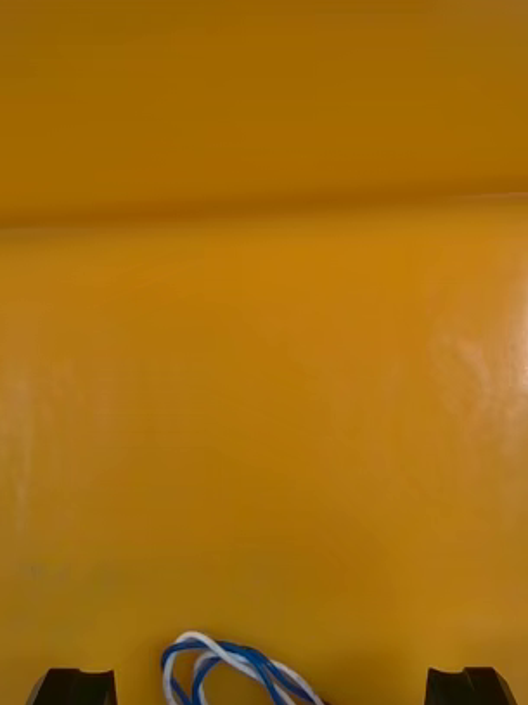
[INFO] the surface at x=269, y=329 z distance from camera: 4.8 inches
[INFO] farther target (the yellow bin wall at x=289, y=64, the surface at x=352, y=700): the surface at x=352, y=700
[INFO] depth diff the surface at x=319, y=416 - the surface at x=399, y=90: 1.2 inches
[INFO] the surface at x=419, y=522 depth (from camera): 4.6 inches
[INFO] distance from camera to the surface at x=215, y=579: 4.6 inches
